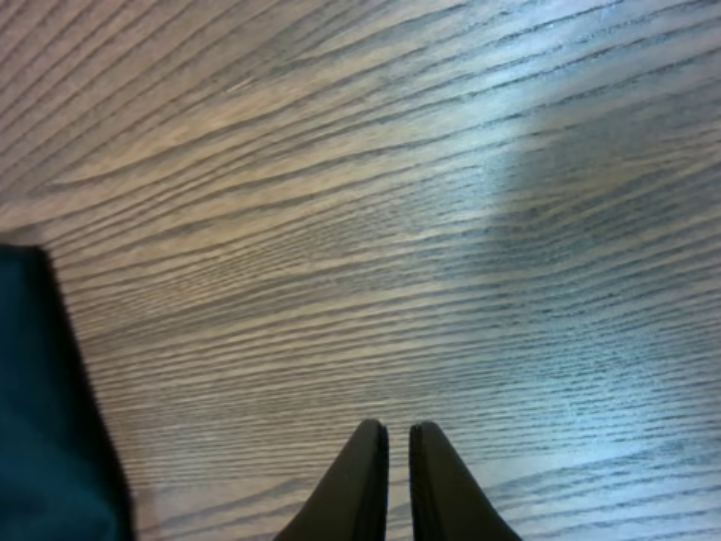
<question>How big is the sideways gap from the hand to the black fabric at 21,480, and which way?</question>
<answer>8.7 inches to the left or so.</answer>
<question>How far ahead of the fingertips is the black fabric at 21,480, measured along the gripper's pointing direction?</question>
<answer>Roughly 5.2 inches ahead of the tips.</answer>
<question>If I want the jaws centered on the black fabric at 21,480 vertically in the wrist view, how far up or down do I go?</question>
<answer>A correction of 6.3 inches down.</answer>
